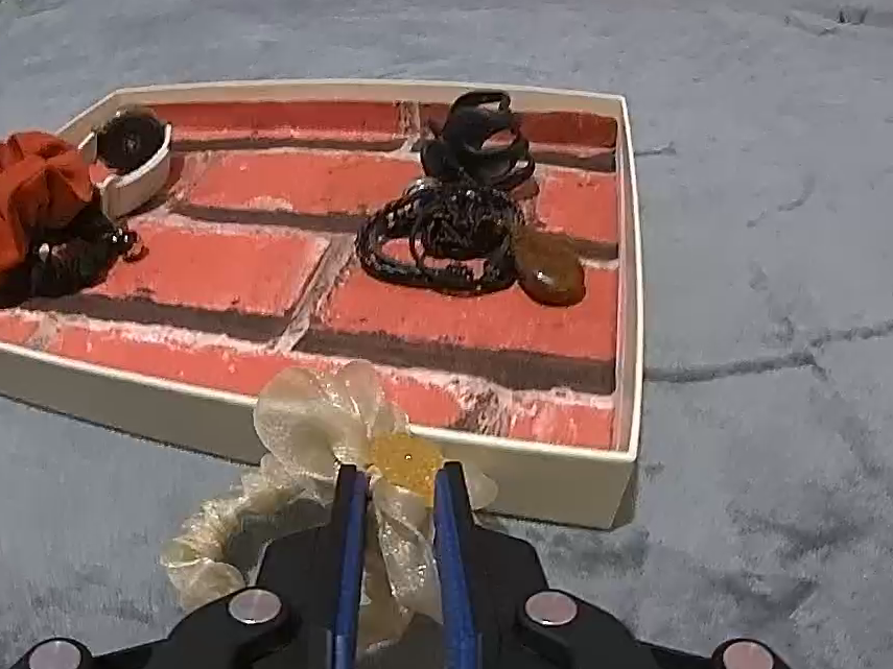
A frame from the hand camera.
### Sweeping across the image from its right edge, which of the cream organza scrunchie near (x=330, y=440) or the amber pendant would the gripper draw level with first?
A) the cream organza scrunchie
B) the amber pendant
B)

### To tow the grey bed cover near (x=863, y=185) closer to the centre of the photo, which side of it should the rope be tied to, right or left?
A) left
B) right
A)

### Would the right arm have the shorter reach to the red scrunchie near (x=17, y=206), if arms stood at the photo's left and right edges?
A) yes
B) no
B)

### A robot computes the horizontal offset from the red scrunchie near (x=17, y=206) to the amber pendant in image pixels, with x increasing rightward. Is that offset positive or negative?
A) positive
B) negative
A)

